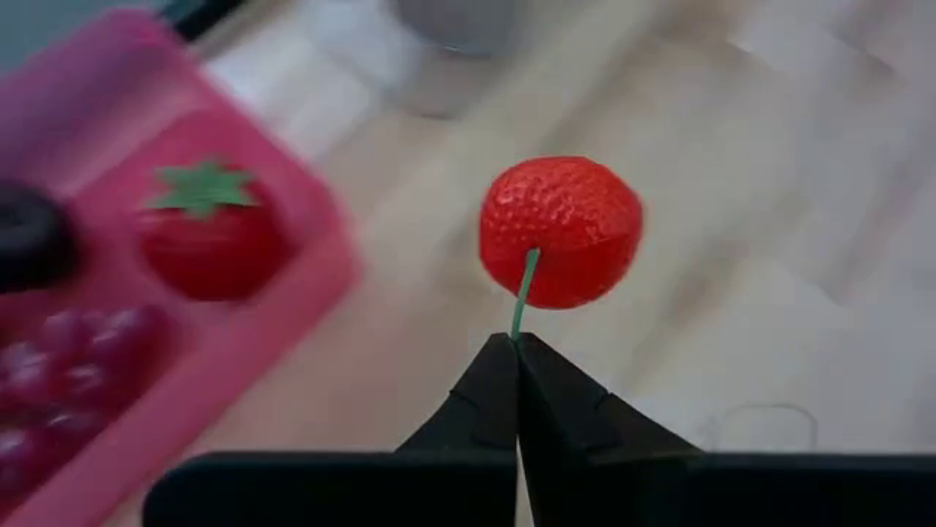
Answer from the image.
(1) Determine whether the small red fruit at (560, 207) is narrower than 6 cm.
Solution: Yes
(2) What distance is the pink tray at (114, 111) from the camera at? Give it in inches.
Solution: 10.7 in
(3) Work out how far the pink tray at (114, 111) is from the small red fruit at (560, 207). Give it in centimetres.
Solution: 29.2 cm
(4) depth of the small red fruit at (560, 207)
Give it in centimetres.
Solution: 10.5 cm
